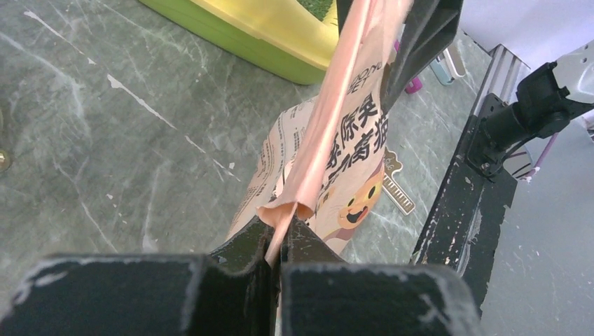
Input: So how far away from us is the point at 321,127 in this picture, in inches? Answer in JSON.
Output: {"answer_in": 4.4}
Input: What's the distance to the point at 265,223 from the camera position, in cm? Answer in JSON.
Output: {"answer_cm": 11.1}
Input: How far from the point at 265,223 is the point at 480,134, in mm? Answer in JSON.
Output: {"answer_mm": 547}
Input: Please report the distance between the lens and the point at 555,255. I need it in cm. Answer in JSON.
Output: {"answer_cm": 49.6}
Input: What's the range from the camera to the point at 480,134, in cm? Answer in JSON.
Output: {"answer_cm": 53.2}
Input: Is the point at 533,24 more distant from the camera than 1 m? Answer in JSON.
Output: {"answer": false}
